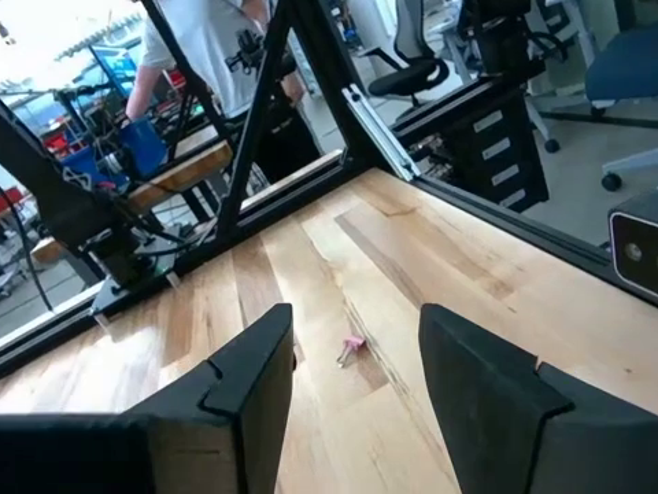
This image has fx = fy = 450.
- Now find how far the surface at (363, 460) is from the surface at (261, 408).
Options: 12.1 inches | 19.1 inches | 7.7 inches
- 7.7 inches
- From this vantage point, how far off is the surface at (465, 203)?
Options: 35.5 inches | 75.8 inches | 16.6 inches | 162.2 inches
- 16.6 inches
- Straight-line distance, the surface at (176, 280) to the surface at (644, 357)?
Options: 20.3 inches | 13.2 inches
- 20.3 inches
